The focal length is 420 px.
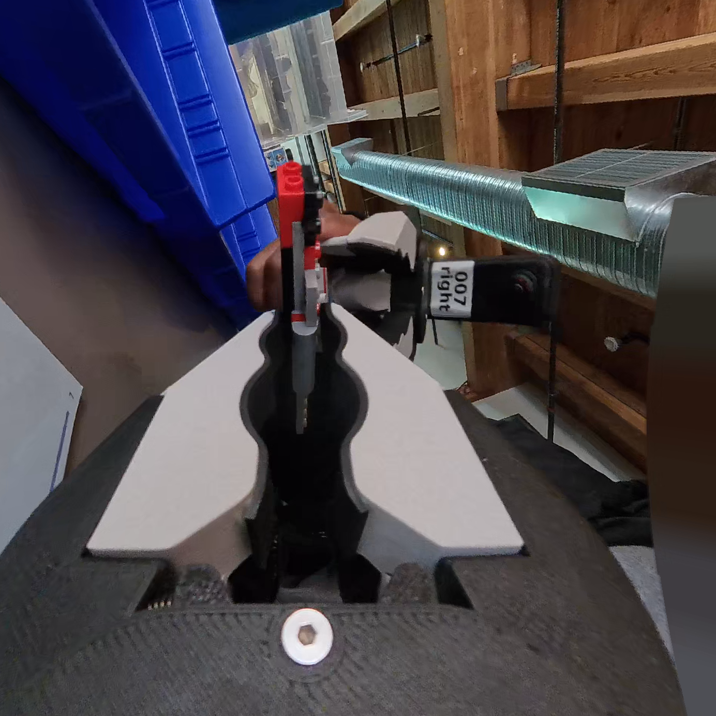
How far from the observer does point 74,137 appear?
0.184m

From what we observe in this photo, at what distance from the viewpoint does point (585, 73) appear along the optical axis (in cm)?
277.2

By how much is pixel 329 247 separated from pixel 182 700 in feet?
0.542

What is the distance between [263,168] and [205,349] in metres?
0.168

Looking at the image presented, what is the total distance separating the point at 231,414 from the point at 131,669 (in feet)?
0.156

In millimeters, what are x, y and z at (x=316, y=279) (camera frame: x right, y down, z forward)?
(-13, -24, 125)

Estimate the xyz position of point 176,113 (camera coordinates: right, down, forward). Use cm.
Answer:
(-13.8, -18.6, 29.8)

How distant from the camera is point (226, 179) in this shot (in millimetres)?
301

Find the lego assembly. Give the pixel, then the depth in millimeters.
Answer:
(295, 245), 120 millimeters

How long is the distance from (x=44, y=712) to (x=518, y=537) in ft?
0.214

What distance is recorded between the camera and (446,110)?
371.0 centimetres

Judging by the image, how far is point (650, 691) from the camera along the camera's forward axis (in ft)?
0.178

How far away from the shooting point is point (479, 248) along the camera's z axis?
4188 millimetres

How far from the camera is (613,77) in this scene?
8.557ft

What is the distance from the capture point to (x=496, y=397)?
5071mm
